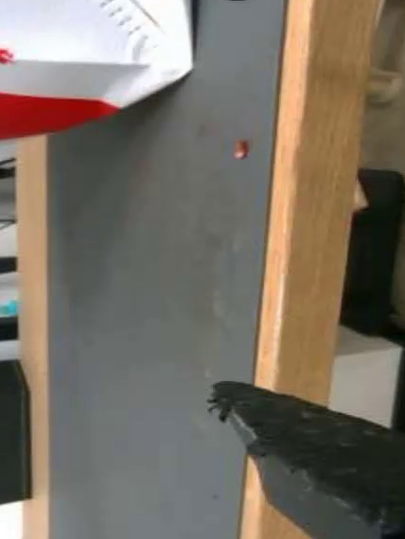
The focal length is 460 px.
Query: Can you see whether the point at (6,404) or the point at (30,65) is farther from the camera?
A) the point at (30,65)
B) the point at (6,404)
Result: B
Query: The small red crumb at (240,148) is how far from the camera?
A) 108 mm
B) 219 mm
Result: B
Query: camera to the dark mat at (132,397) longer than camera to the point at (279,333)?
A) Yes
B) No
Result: A
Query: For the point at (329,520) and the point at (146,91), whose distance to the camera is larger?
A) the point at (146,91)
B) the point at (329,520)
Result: A
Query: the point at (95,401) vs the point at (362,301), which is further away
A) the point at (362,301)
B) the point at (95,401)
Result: A
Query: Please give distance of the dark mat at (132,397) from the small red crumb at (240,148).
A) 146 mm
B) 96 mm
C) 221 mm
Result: C
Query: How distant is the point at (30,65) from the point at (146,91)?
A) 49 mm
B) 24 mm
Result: A
